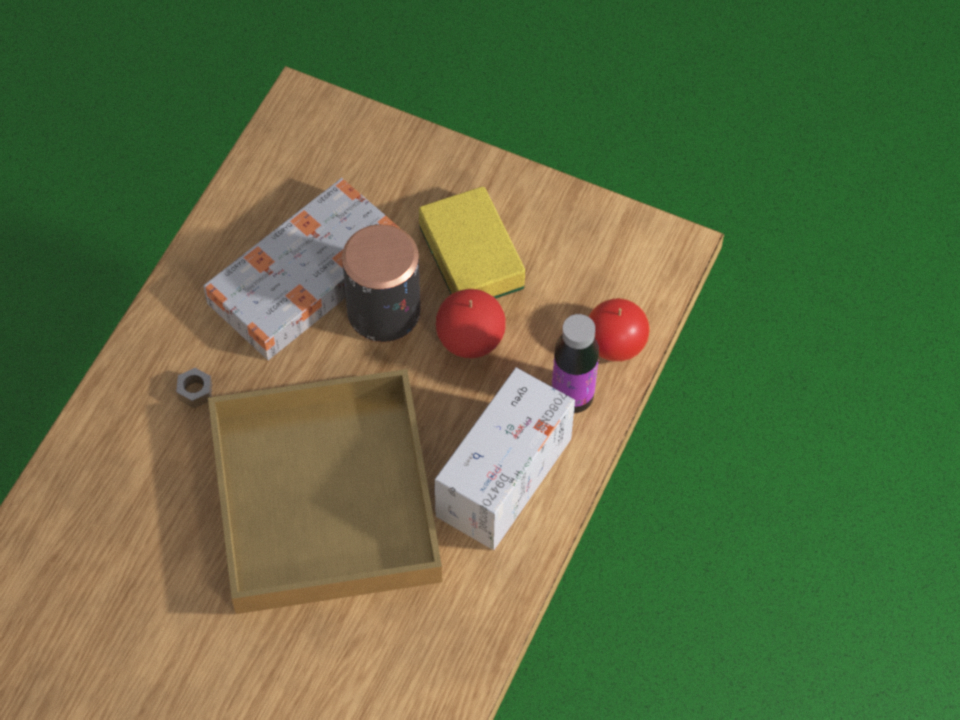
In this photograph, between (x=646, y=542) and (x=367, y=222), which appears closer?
(x=367, y=222)

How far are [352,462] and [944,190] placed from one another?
4.658 ft

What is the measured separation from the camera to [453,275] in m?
2.014

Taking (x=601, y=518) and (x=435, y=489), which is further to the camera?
(x=601, y=518)

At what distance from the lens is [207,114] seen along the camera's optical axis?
3104 mm

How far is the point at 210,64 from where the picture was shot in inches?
124.12

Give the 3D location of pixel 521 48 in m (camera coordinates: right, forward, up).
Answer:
(0.066, 3.173, 0.492)

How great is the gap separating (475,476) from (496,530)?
2.30 inches

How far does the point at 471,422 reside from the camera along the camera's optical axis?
6.468 ft

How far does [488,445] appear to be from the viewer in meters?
1.868

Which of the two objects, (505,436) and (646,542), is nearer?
(505,436)

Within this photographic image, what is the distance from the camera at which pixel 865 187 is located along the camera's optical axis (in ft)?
9.988

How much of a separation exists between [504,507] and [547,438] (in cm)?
7.7

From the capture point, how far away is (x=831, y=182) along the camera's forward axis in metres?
3.049

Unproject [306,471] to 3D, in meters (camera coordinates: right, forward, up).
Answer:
(-0.168, 1.940, -0.108)

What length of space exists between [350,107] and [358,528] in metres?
0.500

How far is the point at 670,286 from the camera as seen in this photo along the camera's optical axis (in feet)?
6.729
